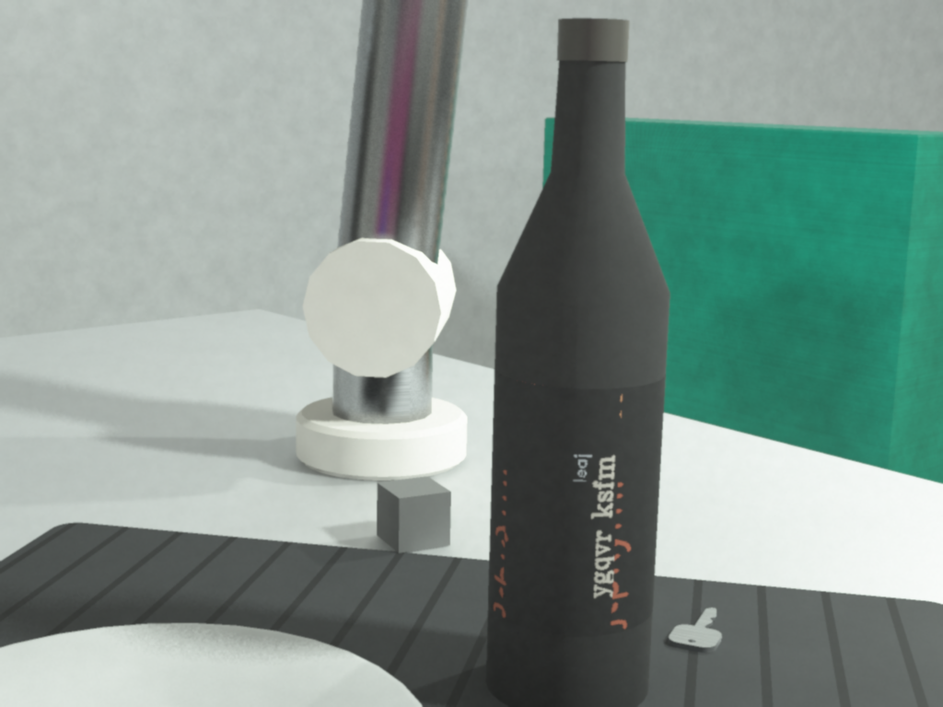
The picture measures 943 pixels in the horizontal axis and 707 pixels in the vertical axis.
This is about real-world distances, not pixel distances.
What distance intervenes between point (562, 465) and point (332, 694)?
141mm

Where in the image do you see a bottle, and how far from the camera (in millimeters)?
[578, 410], 545 millimeters

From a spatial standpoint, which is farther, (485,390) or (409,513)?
(485,390)

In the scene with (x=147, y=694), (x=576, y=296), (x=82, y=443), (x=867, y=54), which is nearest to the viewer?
(x=576, y=296)

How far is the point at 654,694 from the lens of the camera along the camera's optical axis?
600mm

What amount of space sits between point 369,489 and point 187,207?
3.281 metres

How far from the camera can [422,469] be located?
920 millimetres

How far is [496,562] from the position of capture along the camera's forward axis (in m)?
0.582

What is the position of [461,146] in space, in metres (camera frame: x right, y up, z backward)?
(-0.033, 0.701, -4.416)

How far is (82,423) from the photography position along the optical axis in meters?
1.050

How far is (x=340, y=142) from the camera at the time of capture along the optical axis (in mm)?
4215

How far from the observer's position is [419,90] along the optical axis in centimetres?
88.5

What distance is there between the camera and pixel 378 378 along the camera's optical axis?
92.5 centimetres

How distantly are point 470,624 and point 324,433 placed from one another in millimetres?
278

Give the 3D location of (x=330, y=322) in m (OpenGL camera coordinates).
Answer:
(-0.098, 0.021, -0.903)

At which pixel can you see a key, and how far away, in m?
[697, 634], 0.660 m

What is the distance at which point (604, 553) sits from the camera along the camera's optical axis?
1.835ft

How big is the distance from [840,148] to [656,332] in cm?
188.9

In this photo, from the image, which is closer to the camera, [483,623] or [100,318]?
[483,623]
